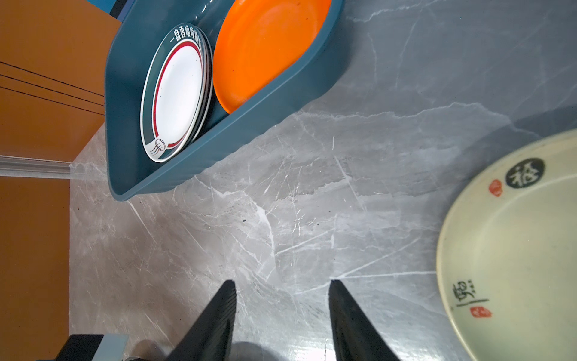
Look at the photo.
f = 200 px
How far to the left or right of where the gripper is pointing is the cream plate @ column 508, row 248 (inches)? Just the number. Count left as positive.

-5.4

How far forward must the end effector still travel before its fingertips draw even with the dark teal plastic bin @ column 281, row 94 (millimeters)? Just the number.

94

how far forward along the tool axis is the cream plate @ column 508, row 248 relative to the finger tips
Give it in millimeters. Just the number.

27

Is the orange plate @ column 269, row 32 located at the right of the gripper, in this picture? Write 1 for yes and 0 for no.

0

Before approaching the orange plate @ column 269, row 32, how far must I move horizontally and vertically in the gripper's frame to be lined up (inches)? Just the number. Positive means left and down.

0.4, -4.7

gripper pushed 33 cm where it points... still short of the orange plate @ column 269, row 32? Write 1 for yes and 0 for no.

0

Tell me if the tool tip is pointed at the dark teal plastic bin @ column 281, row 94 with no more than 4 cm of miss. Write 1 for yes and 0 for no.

0

